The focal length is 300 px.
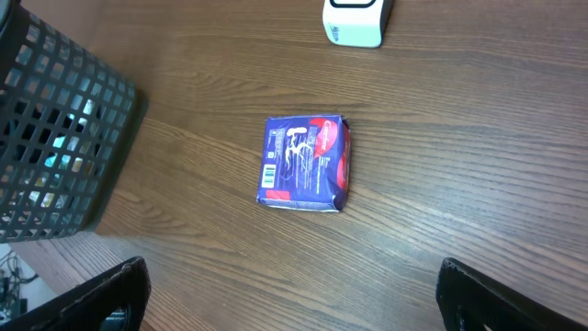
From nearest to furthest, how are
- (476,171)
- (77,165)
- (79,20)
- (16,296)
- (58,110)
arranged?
(476,171), (58,110), (77,165), (79,20), (16,296)

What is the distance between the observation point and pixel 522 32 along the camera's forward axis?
38.2cm

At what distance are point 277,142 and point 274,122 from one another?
0.108 feet

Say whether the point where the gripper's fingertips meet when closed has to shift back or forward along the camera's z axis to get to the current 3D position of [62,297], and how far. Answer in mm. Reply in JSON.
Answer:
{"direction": "back", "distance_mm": 28}

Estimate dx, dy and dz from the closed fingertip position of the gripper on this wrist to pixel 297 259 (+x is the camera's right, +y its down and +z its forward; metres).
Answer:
(0.009, 0.105, 0.341)

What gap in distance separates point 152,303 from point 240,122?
36.0cm

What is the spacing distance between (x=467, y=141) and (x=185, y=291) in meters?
0.491

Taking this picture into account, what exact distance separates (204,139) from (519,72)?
50.0 cm

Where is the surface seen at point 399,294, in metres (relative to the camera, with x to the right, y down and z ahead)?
(0.134, 0.163, 0.369)

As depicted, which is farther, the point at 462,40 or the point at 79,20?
the point at 79,20

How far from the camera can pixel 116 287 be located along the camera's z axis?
0.078m

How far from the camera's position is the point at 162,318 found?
51.1 centimetres

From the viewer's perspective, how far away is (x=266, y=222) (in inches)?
18.53

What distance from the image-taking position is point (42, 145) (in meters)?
0.496

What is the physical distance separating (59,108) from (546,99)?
716 millimetres

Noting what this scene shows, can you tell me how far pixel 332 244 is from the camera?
16.49 inches

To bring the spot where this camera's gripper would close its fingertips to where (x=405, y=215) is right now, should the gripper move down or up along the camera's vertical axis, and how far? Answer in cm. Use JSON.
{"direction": "down", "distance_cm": 3.2}

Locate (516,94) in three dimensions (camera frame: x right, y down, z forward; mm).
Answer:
(281, -87, 368)

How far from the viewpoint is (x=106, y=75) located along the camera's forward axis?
1.839 feet

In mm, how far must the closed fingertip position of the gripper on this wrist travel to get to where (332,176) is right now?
296

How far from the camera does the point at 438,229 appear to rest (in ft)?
1.206

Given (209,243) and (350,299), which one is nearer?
(350,299)

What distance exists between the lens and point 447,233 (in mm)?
363

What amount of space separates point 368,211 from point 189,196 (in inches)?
12.88

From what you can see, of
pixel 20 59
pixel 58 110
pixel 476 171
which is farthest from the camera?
pixel 58 110

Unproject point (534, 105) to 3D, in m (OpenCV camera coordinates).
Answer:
(0.294, -0.071, 0.357)

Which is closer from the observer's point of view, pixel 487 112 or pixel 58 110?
pixel 487 112
